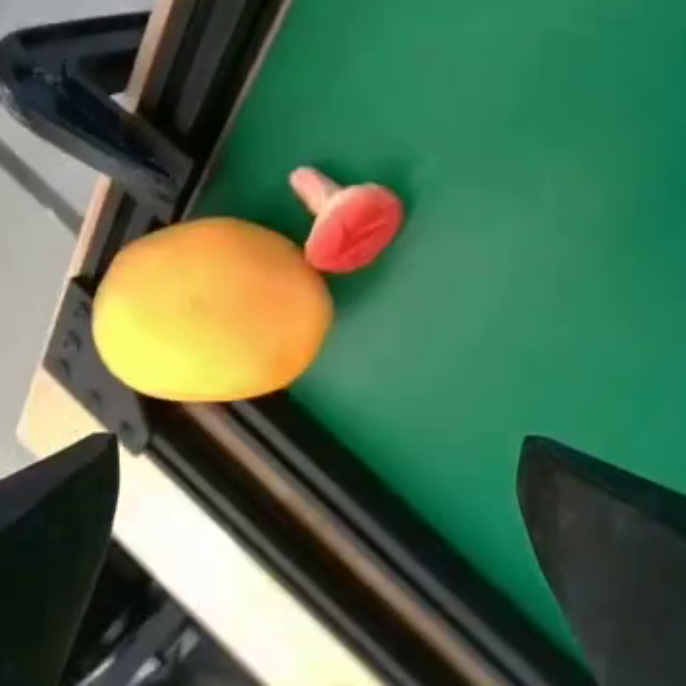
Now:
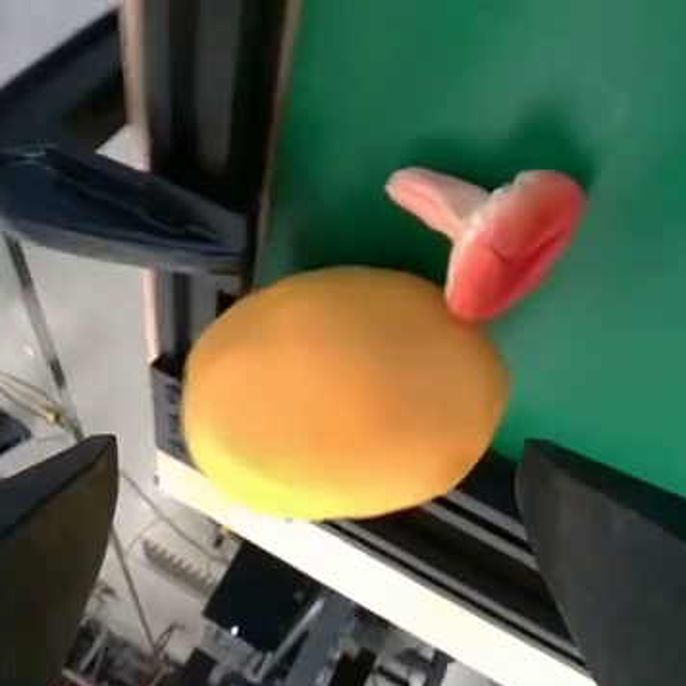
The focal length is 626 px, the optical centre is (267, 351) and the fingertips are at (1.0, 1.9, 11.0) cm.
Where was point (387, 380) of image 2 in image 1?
[255, 288]
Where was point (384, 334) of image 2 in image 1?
[262, 262]
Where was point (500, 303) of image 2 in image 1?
[336, 260]
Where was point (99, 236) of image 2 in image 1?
[84, 140]
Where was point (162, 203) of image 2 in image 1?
[137, 136]
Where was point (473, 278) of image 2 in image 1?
[324, 237]
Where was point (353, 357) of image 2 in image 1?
[238, 267]
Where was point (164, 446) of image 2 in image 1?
[50, 365]
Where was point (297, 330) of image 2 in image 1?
[206, 242]
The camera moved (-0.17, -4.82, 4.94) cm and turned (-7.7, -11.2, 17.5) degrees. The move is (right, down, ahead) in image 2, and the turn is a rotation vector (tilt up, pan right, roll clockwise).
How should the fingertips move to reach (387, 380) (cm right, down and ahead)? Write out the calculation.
In image 1: (255, 288)
Lens distortion: small
Corrected for the turn = (255, 288) rotated by (7.7, 11.2, -17.5) degrees = (346, 189)
Shift in y = 189 - 380 = -191 px
Pixels from centre = 189 - 351 = -162 px
Depth = (focal length * move down - pixels from centre * move ahead) / shift = (626 * (-4.82) - (-162) * 4.94) / (-191) = (-3017.32 - (-800.28)) / (-191) = -2217.04 / (-191) = 11.6 cm
Right of the camera = (x - centre x) * depth / focal length = (387 - 267) * 11.6 / 626 = 2.2 cm
Down from the camera = (y - centre y) * depth / focal length = (380 - 351) * 11.6 / 626 = 0.5 cm
Offset = (right, down, depth) - fingertips = (2.2, 0.5, 11.6) - (1.0, 1.9, 11.0) = (1.2, -1.4, 0.6) cm
Between the fingers? maybe
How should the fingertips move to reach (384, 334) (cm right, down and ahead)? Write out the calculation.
In image 1: (262, 262)
Lens distortion: small
Corrected for the turn = (262, 262) rotated by (7.7, 11.2, -17.5) degrees = (344, 160)
Shift in y = 160 - 334 = -174 px
Pixels from centre = 160 - 351 = -191 px
Depth = (focal length * move down - pixels from centre * move ahead) / shift = (626 * (-4.82) - (-191) * 4.94) / (-174) = (-3017.32 - (-943.54)) / (-174) = -2073.78 / (-174) = 11.9 cm
Right of the camera = (x - centre x) * depth / focal length = (384 - 267) * 11.9 / 626 = 2.2 cm
Down from the camera = (y - centre y) * depth / focal length = (334 - 351) * 11.9 / 626 = -0.3 cm
Offset = (right, down, depth) - fingertips = (2.2, -0.3, 11.9) - (1.0, 1.9, 11.0) = (1.2, -2.2, 0.9) cm
Between the fingers? no
